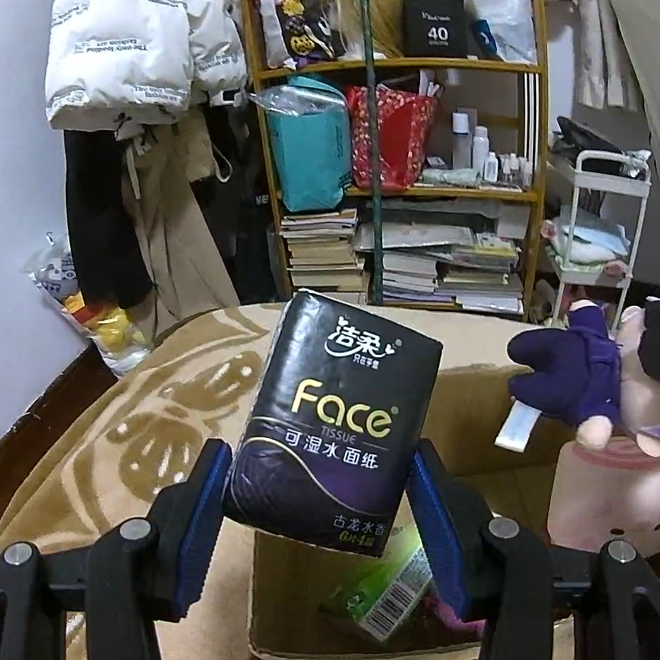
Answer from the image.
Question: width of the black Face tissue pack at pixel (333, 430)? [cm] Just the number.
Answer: 4.4

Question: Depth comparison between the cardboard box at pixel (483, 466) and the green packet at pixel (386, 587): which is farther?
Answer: cardboard box

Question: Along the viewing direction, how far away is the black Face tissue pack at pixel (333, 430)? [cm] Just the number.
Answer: 10.3

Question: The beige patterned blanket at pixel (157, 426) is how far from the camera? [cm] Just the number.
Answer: 38.0

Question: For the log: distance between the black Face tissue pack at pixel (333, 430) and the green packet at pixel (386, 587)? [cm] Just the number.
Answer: 13.8

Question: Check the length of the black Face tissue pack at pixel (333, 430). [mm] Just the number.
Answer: 63

